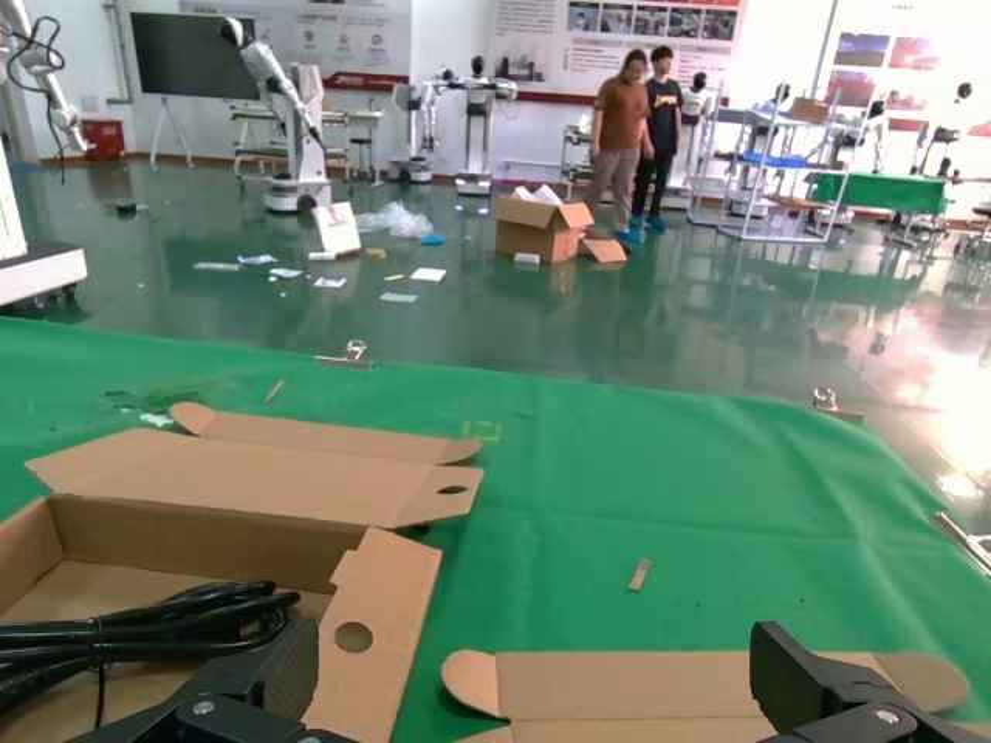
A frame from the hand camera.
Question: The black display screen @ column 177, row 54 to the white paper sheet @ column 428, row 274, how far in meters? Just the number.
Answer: 4.067

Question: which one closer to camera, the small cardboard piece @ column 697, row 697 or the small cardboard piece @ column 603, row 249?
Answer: small cardboard piece @ column 697, row 697

